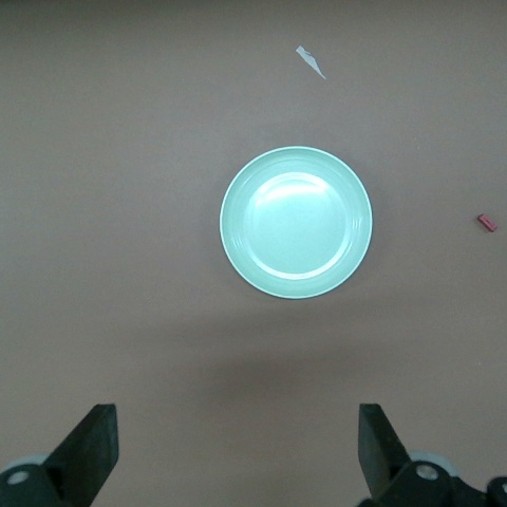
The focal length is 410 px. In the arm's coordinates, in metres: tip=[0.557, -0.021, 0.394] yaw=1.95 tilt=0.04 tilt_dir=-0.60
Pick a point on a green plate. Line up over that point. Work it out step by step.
Green plate: at (296, 222)
Where the gripper would land: (266, 273)
Error right in the image ≈ 0.041 m
Error up in the image ≈ 0.067 m
Image right, in the arm's axes = (cos(yaw), sin(yaw)) = (cos(1.95), sin(1.95)) = (-0.370, 0.929)
Image up, in the arm's axes = (-sin(yaw), cos(yaw)) = (-0.929, -0.370)
Move = error right · image right + error up · image up = 0.041 · (-0.370, 0.929) + 0.067 · (-0.929, -0.370) = (-0.077, 0.013) m
Target = tip + move = (0.557, -0.021) + (-0.077, 0.013) = (0.480, -0.008) m
Length of the move = √((-0.077)² + 0.013²) = 0.078 m
Already lined up (within 0.02 m)? 0.078 ≥ 0.02, so no
